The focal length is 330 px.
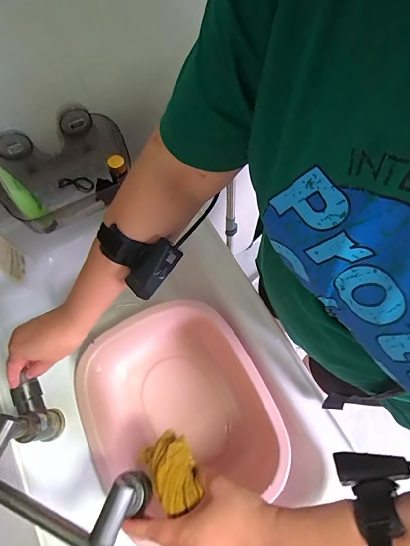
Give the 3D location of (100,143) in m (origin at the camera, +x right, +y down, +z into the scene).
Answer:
(-0.199, -0.247, 0.620)

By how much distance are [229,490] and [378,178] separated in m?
0.356

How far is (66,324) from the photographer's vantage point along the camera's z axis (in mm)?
422

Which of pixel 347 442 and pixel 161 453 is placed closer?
pixel 161 453

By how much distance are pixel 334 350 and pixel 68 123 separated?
538 mm

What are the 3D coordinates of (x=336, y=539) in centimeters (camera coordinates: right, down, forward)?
(11.8, 24.1, 31.2)

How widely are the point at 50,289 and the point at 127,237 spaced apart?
33.7cm

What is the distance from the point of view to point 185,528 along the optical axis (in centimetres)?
36.4

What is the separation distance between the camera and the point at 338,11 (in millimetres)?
183

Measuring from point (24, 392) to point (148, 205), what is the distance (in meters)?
0.362

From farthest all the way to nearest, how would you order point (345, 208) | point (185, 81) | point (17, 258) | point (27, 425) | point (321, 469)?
point (17, 258) → point (321, 469) → point (27, 425) → point (185, 81) → point (345, 208)

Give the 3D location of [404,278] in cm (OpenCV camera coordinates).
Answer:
(12.1, 0.2, 20.4)

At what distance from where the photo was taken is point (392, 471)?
0.344 m

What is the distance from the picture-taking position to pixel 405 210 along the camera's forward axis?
0.192 metres

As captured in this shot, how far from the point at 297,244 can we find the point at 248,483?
50.0 cm

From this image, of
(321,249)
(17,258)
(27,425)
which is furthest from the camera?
(17,258)

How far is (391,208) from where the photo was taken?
0.646ft

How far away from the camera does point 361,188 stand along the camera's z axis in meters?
0.205

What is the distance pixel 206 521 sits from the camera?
363 mm

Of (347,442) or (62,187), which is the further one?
(62,187)

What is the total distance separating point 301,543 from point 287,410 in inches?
10.35

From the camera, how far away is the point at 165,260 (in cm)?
37.7

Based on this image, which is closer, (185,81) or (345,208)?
(345,208)
